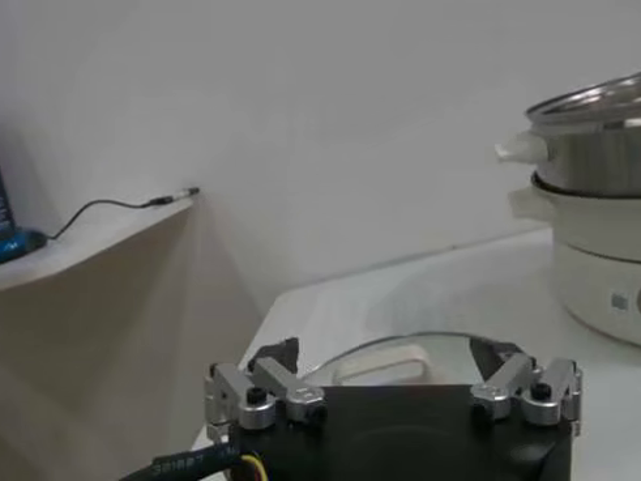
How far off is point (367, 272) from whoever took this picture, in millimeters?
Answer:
750
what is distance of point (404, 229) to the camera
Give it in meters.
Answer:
0.737
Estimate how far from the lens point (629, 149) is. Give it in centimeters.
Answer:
29.8
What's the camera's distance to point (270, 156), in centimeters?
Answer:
73.9
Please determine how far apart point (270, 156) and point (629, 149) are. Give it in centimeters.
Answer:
54.6
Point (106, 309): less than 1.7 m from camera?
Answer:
yes
